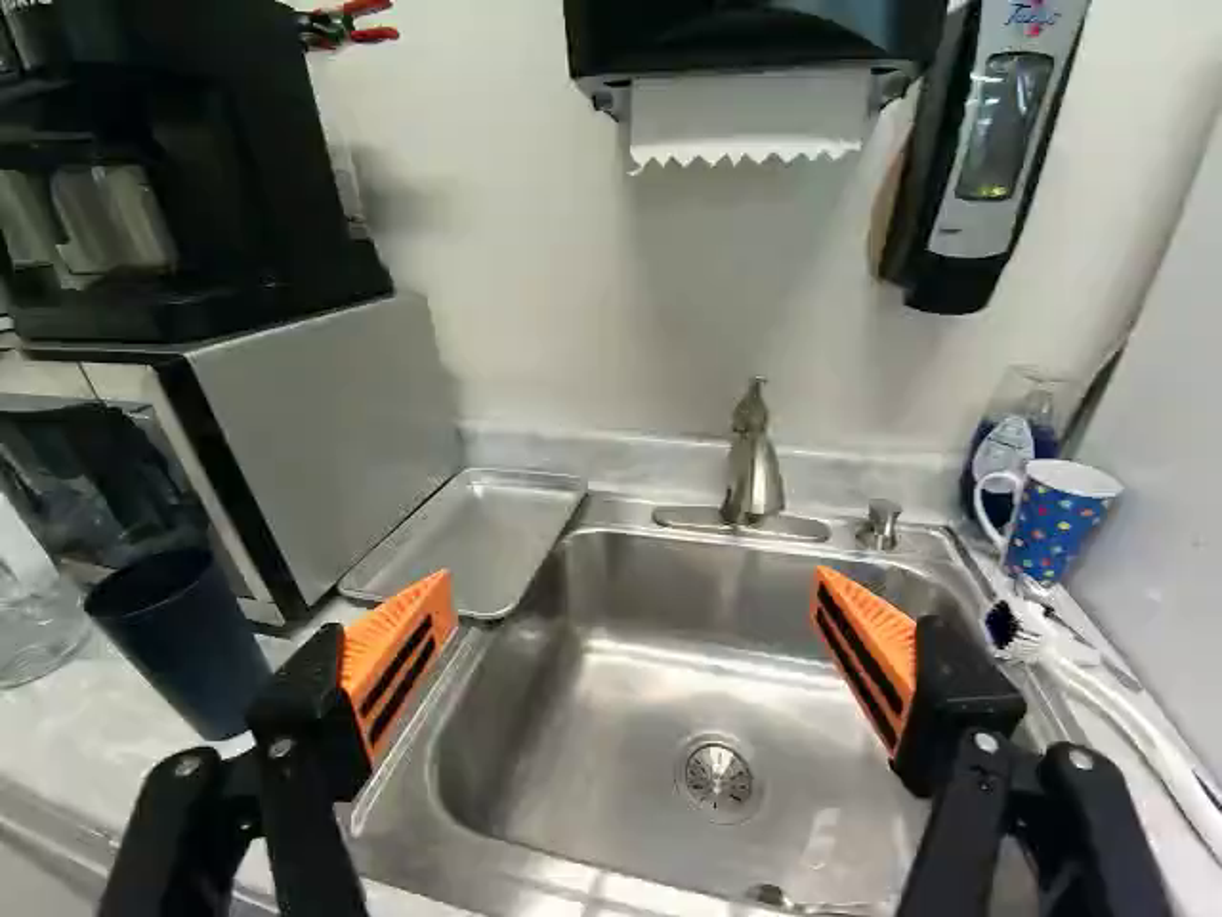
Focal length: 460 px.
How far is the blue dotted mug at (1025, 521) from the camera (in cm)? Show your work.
Physical span ≈ 13.0 cm
Opposite edges: (1003, 553), (1068, 462)
Span in pixels = √((1068 − 1003)² + (553 − 462)²) = 112 px
Distance from the camera = focal length × physical span / span in pixels = 460 × 13.0 / 112 = 53.4 cm
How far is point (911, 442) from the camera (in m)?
0.690
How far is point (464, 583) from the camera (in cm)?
58.2
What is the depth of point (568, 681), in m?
0.678
